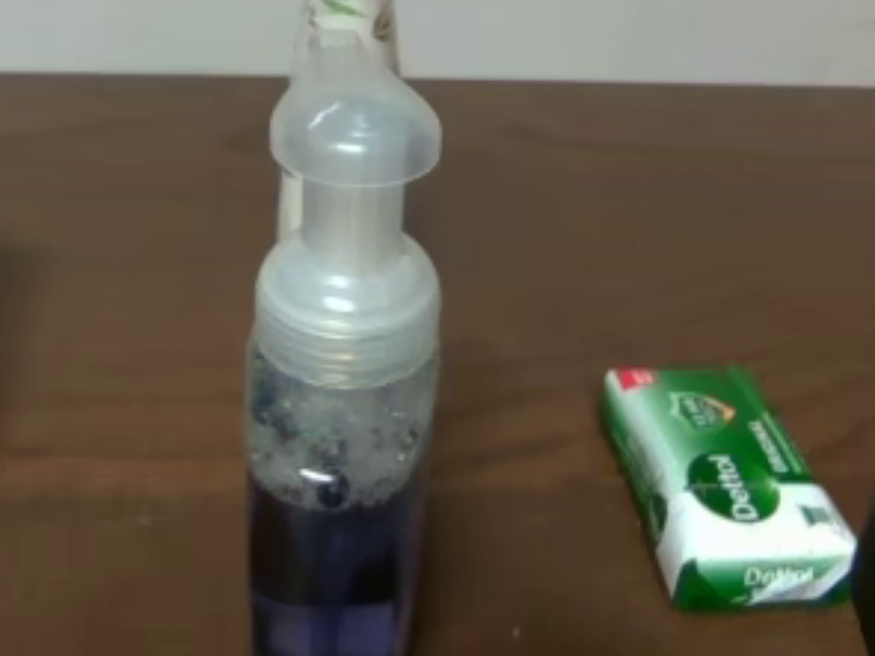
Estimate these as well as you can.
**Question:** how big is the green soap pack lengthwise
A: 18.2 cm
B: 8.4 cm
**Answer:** B: 8.4 cm

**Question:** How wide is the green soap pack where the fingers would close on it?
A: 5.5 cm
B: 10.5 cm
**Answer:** A: 5.5 cm

